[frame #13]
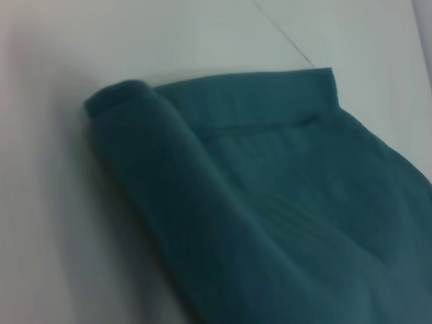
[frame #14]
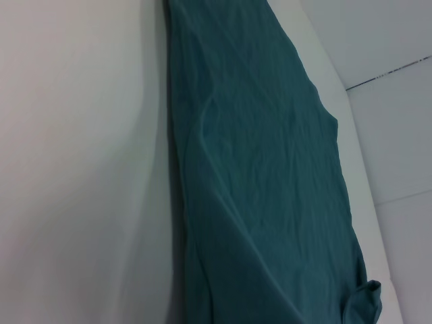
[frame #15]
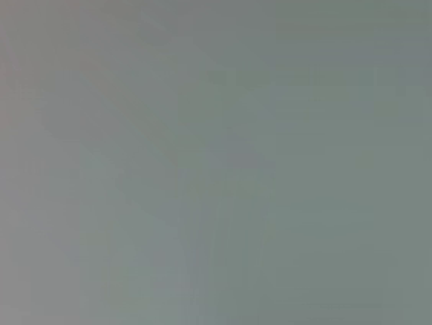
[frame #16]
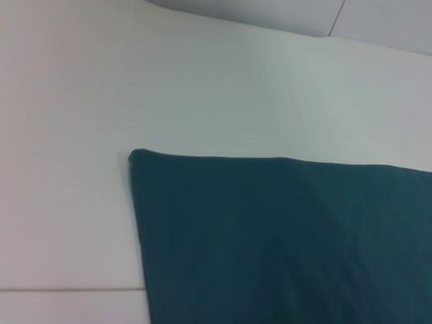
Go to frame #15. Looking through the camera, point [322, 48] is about 54 cm away.
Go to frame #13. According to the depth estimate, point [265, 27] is 33 cm from the camera.
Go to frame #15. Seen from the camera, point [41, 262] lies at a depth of 34 cm.
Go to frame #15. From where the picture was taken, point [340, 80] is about 53 cm away.
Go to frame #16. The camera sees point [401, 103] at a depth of 66 cm.
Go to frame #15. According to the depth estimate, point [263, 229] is 41 cm from the camera.
